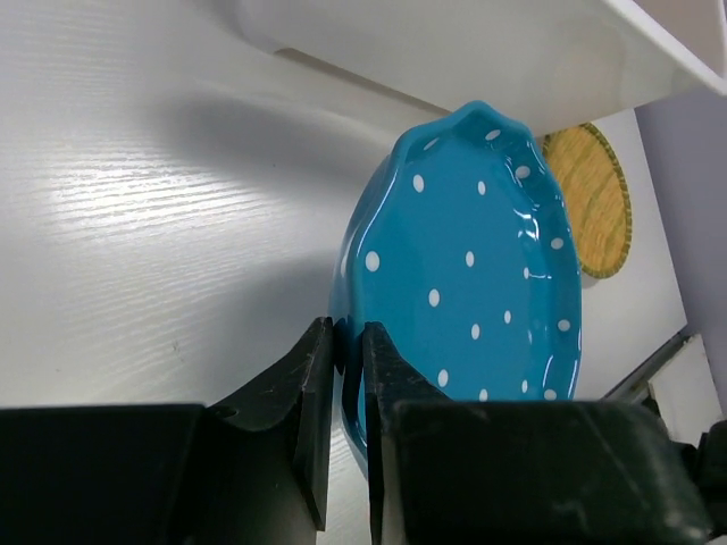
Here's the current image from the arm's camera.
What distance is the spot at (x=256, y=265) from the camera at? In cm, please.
26.4 centimetres
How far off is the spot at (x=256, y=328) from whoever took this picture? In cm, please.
25.9 centimetres
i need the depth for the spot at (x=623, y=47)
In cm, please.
25.6 centimetres
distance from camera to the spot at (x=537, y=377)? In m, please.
0.260 metres
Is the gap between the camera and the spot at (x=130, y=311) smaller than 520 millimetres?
yes
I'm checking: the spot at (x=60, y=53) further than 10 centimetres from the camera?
yes
